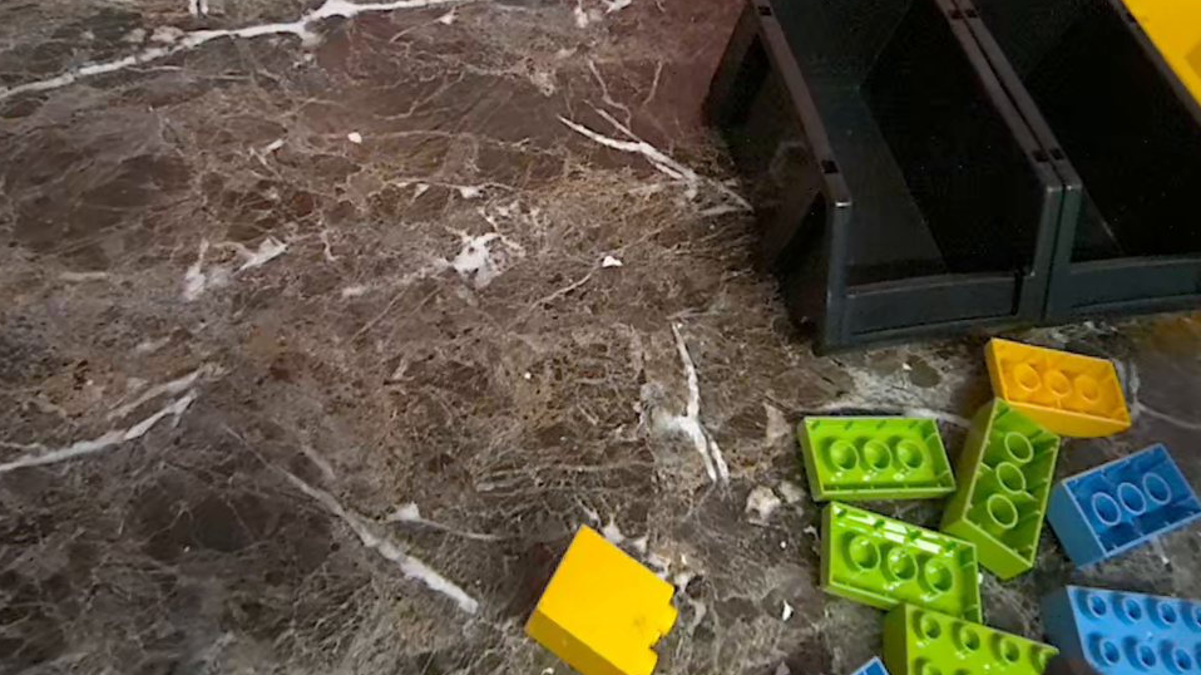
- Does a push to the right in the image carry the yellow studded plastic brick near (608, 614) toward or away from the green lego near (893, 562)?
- toward
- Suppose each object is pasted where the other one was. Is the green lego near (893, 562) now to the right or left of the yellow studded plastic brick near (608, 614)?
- left
